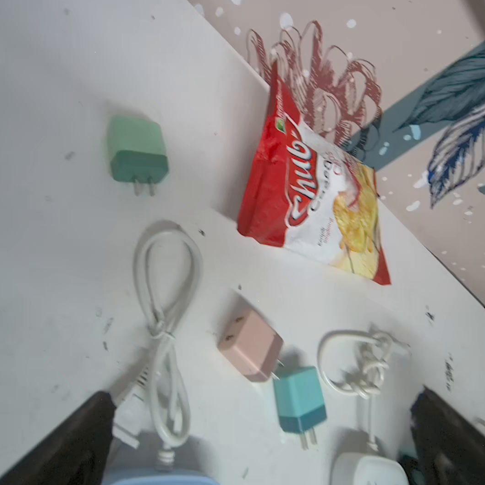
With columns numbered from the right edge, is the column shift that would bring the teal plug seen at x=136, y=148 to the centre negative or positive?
Negative.
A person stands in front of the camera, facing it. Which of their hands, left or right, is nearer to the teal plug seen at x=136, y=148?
Right.
